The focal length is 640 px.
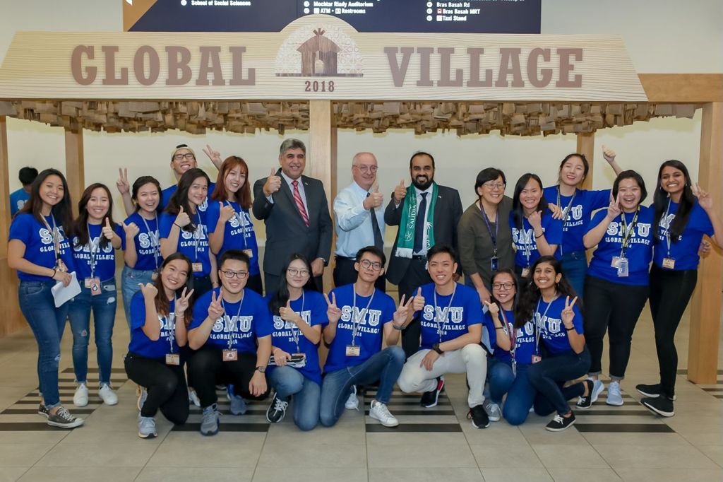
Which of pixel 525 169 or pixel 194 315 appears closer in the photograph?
pixel 194 315

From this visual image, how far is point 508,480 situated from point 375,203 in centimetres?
202

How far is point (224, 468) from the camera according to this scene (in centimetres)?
336

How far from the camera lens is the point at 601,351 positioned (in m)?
4.46

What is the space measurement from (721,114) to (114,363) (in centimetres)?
534

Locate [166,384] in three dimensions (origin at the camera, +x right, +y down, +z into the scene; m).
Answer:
(-1.15, 0.85, 3.80)

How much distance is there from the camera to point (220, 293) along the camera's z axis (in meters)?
3.94

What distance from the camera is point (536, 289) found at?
418cm

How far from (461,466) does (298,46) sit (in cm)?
301

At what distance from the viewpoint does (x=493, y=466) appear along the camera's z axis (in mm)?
3416

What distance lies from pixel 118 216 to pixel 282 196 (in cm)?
625

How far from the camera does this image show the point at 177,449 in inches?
143

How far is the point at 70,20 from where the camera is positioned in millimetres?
9617

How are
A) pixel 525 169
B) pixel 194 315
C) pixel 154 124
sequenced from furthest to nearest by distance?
1. pixel 525 169
2. pixel 154 124
3. pixel 194 315

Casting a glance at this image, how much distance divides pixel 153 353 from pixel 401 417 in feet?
5.36

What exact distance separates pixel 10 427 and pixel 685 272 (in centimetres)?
450

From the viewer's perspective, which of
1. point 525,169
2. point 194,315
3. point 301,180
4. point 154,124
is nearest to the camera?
point 194,315

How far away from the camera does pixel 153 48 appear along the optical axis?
458cm

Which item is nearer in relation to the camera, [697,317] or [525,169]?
[697,317]

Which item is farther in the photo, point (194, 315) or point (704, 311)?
point (704, 311)

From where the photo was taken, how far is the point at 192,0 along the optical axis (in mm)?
6887

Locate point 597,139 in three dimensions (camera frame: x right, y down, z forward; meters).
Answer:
(3.67, -1.57, 9.95)

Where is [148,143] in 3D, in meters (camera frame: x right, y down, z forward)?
(-3.36, -1.54, 10.10)
